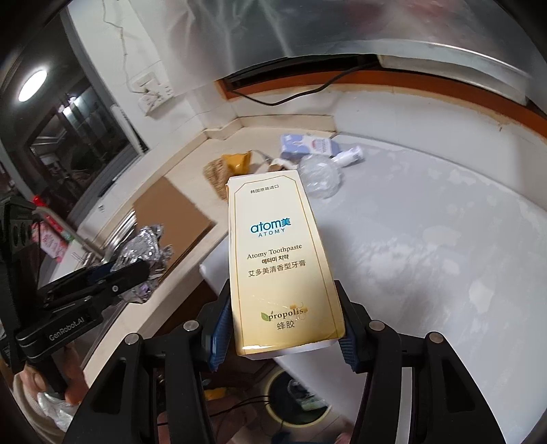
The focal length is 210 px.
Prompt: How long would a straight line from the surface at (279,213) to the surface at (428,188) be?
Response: From the surface at (279,213) to the surface at (428,188) it is 0.274 m.

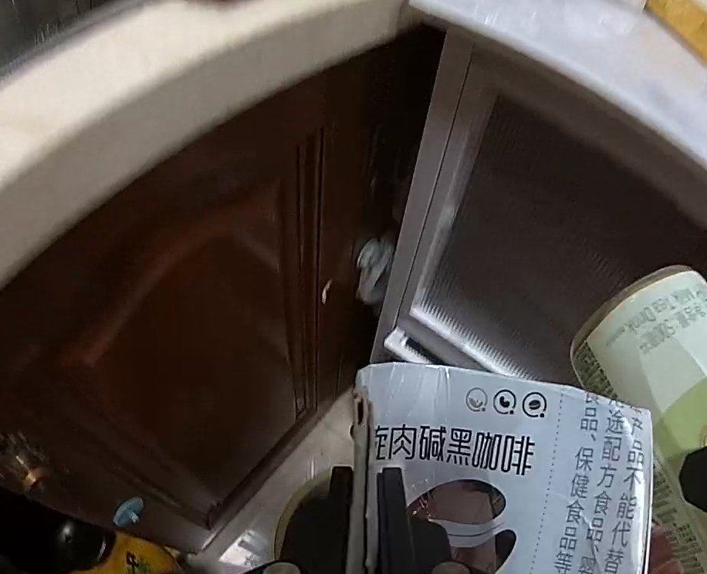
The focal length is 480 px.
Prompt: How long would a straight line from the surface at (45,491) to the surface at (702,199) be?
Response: From the surface at (45,491) to the surface at (702,199) it is 0.440 m.

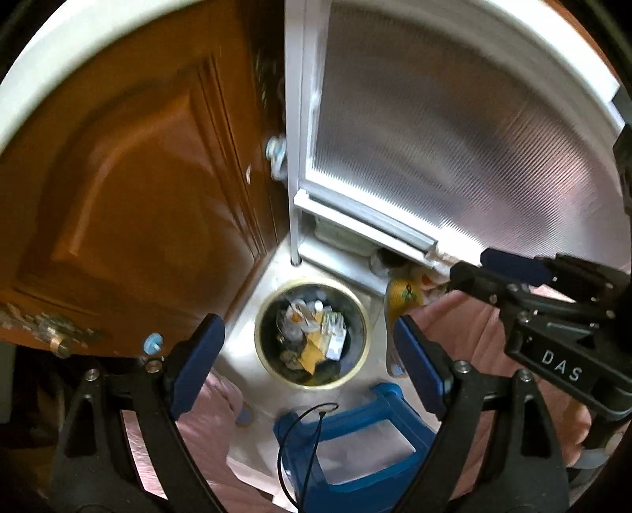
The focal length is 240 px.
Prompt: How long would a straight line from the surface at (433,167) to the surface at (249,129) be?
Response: From the surface at (433,167) to the surface at (249,129) it is 0.240 m.

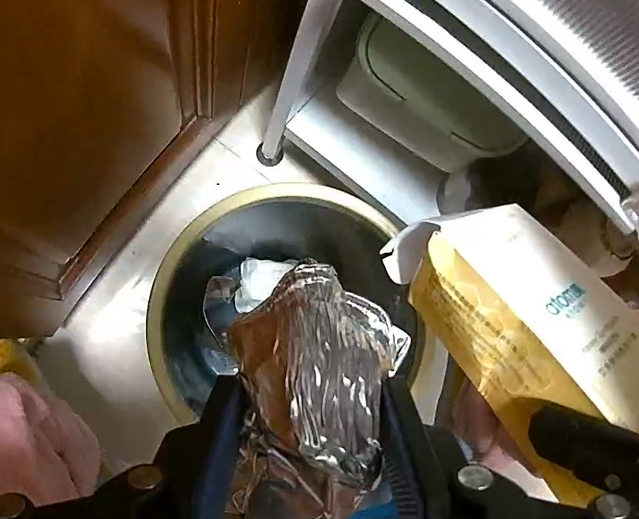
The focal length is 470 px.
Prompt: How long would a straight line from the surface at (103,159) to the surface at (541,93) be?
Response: From the surface at (103,159) to the surface at (541,93) it is 0.321 m.

